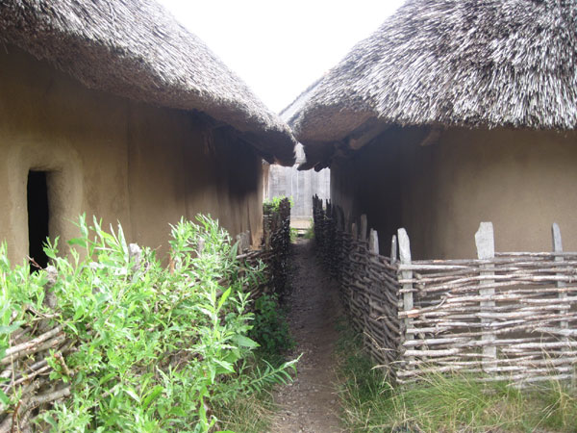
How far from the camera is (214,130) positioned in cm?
582

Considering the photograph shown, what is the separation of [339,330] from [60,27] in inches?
160

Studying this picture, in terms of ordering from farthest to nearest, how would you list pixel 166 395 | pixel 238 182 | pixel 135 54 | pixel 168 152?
pixel 238 182, pixel 168 152, pixel 135 54, pixel 166 395

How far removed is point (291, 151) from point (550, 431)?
6.70 meters

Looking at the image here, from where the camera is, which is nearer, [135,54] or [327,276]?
[135,54]

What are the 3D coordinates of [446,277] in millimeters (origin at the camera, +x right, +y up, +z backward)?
(1094, -422, -3061)

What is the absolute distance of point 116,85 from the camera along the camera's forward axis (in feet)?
9.53

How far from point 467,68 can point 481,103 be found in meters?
0.36

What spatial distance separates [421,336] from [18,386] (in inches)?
96.1

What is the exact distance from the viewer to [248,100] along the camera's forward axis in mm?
4766

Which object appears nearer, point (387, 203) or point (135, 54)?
point (135, 54)

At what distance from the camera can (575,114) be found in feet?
10.2

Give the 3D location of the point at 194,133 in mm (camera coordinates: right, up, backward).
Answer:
(-1056, 937, -4988)

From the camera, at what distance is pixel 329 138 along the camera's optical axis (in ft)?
17.8

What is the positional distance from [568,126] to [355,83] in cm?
165

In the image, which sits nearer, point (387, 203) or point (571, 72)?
point (571, 72)

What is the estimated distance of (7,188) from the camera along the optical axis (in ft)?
7.67

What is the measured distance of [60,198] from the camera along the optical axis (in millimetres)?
2857

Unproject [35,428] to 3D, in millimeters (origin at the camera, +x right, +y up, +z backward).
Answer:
(-794, -664, -1387)

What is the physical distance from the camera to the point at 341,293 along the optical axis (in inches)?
240

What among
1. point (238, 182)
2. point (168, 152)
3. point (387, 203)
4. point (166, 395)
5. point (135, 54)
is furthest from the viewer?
point (238, 182)

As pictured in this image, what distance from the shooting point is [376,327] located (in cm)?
379

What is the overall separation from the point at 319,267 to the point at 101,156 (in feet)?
21.4
